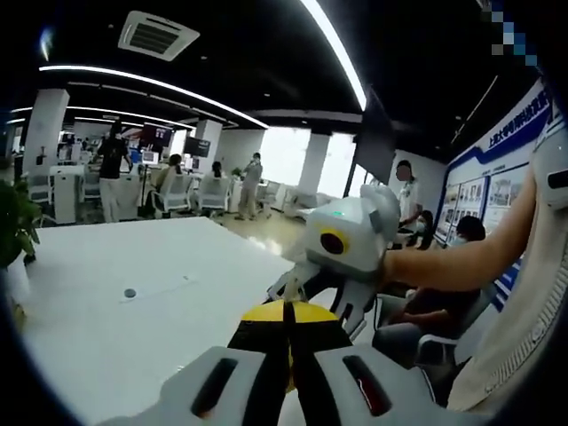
1. Need depth of pixel (319, 60) from the camera. (in m) Use a full sentence.
Looking through the camera, pixel (319, 60) is about 1.98 metres away.
2. Where along the depth axis is pixel (144, 126), counting from the camera? (in m) Use a full sentence.
From where the picture was taken, pixel (144, 126) is about 2.19 metres away.
3. please estimate depth for pixel (148, 141)
(in m) Use a full sentence.
Pixel (148, 141) sits 2.37 metres from the camera.
4. Depth reading at pixel (141, 212)? (in m) Use a full sentence.
Pixel (141, 212) sits 2.42 metres from the camera.
5. how far is pixel (148, 141) from pixel (238, 279) in real life
(in m) Use a full sentence.
The direct distance between pixel (238, 279) and pixel (148, 141) works out to 3.15 metres.
